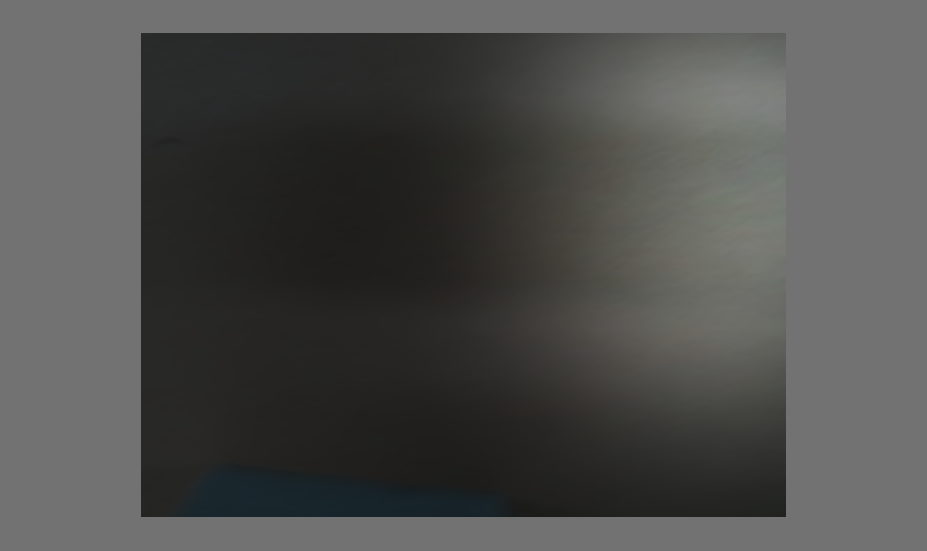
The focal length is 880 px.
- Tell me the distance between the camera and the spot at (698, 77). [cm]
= 16.6
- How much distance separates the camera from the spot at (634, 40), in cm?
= 16.4
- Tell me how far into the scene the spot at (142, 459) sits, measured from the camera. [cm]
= 17.0
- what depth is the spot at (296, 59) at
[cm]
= 16.2
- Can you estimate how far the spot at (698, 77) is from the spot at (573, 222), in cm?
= 3.3
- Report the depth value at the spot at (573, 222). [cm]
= 16.8
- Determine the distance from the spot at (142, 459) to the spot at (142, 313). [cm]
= 3.0
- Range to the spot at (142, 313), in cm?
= 16.6
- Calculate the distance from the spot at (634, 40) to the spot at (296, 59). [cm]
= 6.0
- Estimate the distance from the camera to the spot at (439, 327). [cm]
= 17.0
